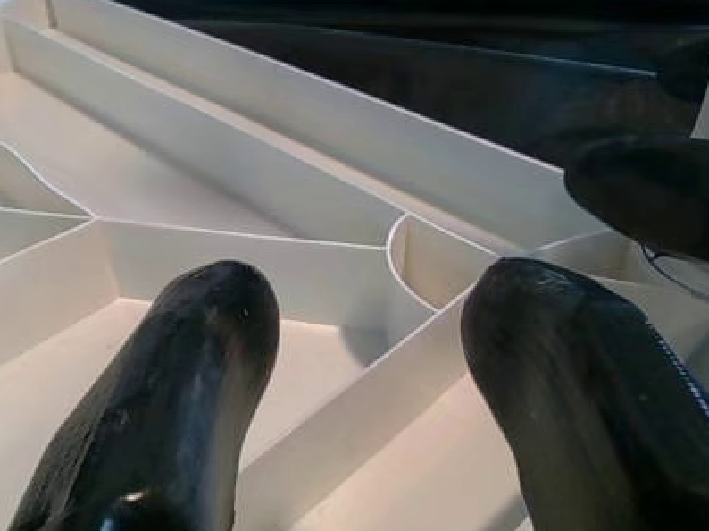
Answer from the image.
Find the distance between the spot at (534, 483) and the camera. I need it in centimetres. 8.4 cm
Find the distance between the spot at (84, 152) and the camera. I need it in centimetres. 31.2 cm
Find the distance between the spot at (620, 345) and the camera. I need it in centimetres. 7.3 cm
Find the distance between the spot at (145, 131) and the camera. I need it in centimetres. 30.7 cm
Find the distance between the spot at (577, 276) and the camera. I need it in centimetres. 8.7 cm
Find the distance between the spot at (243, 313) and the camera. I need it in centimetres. 8.8 cm
